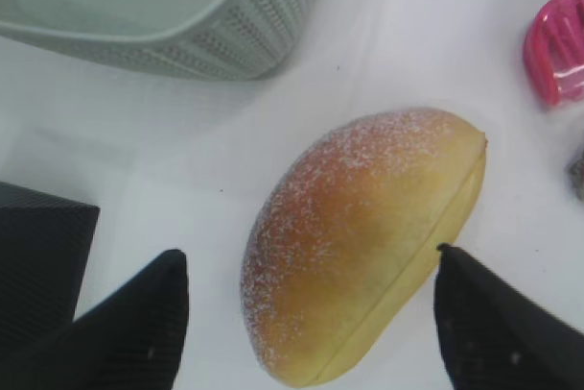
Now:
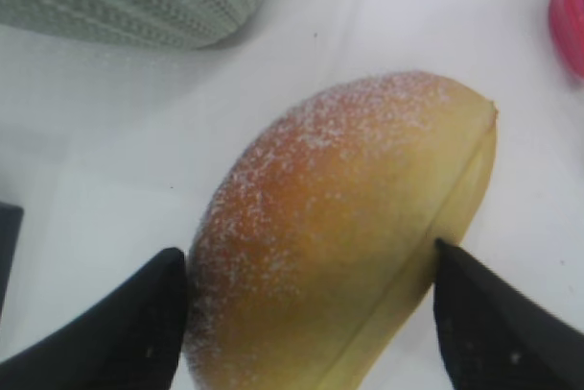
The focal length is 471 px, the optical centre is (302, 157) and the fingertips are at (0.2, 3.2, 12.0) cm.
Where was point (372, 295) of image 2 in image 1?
[390, 275]
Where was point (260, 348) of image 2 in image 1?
[306, 311]
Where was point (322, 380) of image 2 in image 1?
[351, 336]
